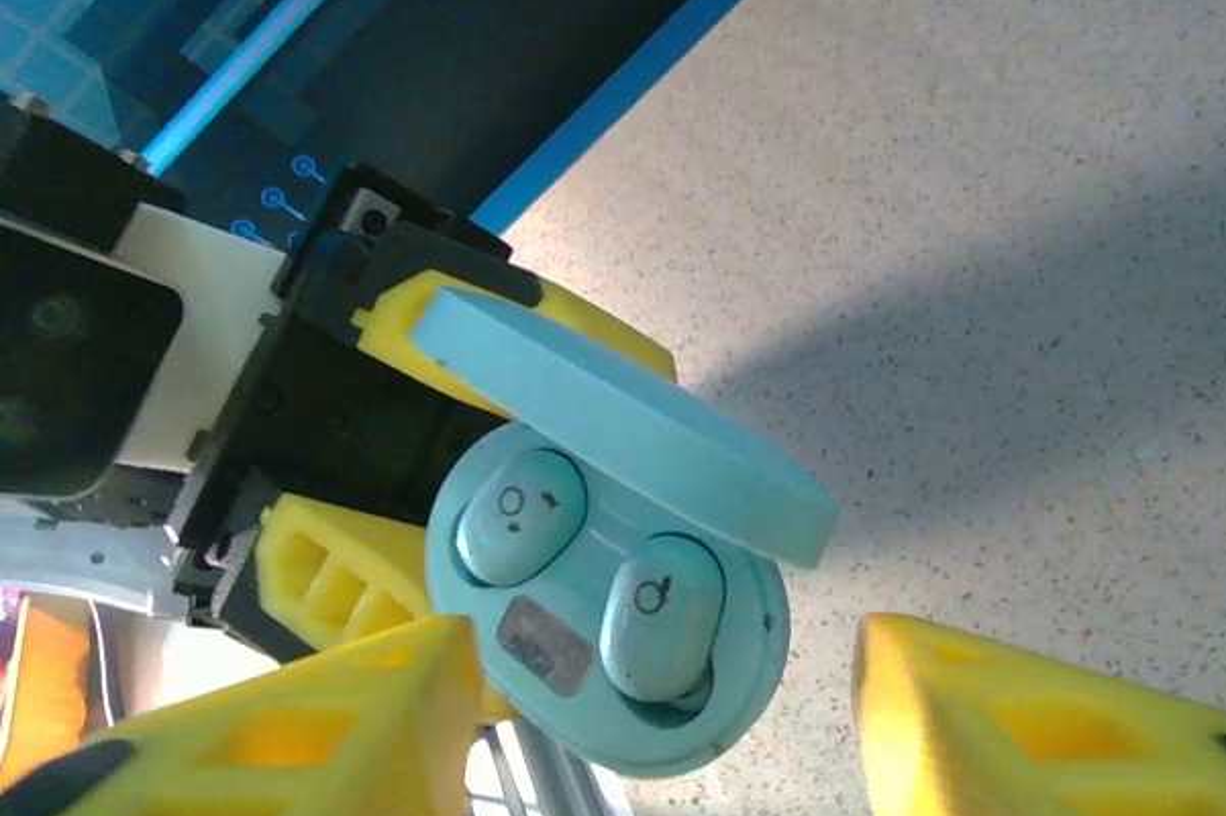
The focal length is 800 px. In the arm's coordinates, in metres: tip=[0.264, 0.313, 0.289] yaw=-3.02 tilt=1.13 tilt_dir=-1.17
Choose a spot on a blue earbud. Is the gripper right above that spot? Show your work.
Blue earbud: at (523, 515)
Where the gripper would land: (716, 675)
Offset right in the image ≈ -0.022 m
Offset up in the image ≈ 0.022 m
Image right, in the arm's axes = (cos(yaw), sin(yaw)) = (cos(-3.02), sin(-3.02)) = (-0.993, -0.121)
Image up, in the arm's axes = (-sin(yaw), cos(yaw)) = (0.121, -0.993)
Move = offset right · image right + offset up · image up = -0.022 · (-0.993, -0.121) + 0.022 · (0.121, -0.993) = (0.025, -0.019) m
New position = tip + move = (0.264, 0.313) + (0.025, -0.019) = (0.289, 0.294) m
Distance to move = √(0.025² + (-0.019)²) = 0.031 m
Lined up (within 0.02 m)? 0.031 ≥ 0.02, so no
